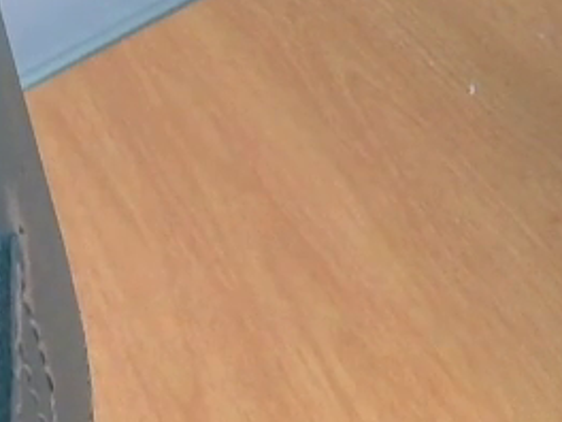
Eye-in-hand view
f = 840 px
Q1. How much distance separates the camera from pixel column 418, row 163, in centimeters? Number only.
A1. 55.2

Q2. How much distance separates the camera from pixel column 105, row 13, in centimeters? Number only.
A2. 71.2

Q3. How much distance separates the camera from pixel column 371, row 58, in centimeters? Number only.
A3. 60.8

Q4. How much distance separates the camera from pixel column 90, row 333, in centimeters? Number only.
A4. 51.7

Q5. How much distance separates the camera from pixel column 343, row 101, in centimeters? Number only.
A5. 59.0

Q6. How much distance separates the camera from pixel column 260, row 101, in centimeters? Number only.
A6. 60.3

